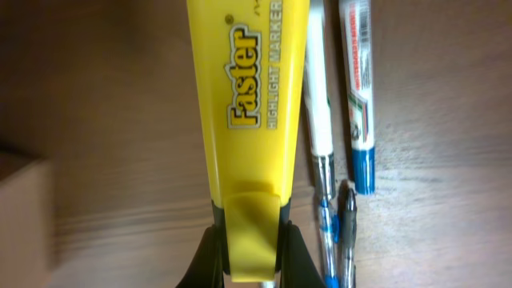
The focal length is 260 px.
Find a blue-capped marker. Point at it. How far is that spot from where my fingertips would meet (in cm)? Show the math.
Where the fingertips would meet: at (253, 238), depth ~ 9.5 cm
Blue-capped marker: at (360, 133), depth ~ 17.3 cm
Ahead = object depth - fingertip depth = 17.3 - 9.5 = 7.8 cm
Right of the fingertips ~ 7.1 cm
Down from the fingertips ~ -4.1 cm
Total distance = sqrt(ahead**2 + right**2 + down**2) = sqrt(7.8**2 + 7.1**2 + (-4.1)**2) = 11.3 cm
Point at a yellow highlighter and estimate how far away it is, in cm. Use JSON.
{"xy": [248, 32], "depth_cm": 5.7}
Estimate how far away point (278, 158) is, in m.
0.071
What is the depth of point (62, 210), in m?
0.221
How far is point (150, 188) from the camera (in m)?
0.210
